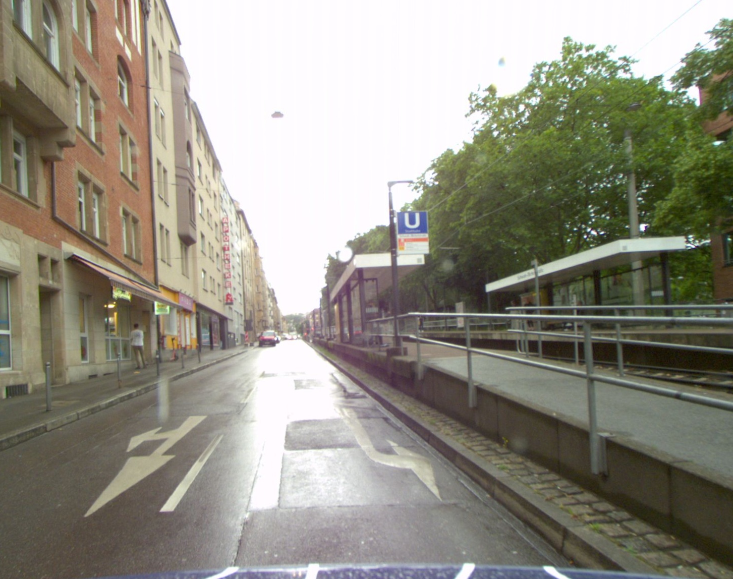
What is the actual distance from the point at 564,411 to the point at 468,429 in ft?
4.33

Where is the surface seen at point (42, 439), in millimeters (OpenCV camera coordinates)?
(-5196, 2380, 6585)

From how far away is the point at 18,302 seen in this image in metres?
10.3

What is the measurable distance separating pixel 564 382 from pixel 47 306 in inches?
520

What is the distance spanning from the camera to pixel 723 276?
3336cm

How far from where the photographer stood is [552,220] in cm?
3314

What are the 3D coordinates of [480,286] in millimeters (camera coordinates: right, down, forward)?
(10591, -59, 46281)

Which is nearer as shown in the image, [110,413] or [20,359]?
[110,413]

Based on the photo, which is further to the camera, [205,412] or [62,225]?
[62,225]

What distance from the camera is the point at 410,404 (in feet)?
29.5

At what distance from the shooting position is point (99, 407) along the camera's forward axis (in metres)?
8.98

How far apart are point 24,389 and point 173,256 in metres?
16.0

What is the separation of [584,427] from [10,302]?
40.1 feet

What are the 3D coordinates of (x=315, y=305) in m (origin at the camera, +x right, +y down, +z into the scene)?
(-5.79, 1.89, 49.13)

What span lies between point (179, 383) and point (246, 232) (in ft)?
193

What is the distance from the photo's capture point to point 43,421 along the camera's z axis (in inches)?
291

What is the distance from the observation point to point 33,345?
10.7 metres

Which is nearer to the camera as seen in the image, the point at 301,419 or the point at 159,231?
the point at 301,419

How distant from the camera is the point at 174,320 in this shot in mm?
24896

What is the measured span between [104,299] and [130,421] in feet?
28.5

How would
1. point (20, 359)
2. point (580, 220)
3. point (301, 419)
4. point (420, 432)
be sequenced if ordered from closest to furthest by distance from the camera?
point (420, 432)
point (301, 419)
point (20, 359)
point (580, 220)

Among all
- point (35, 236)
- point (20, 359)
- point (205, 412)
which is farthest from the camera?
point (35, 236)

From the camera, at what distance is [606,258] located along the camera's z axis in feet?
56.1
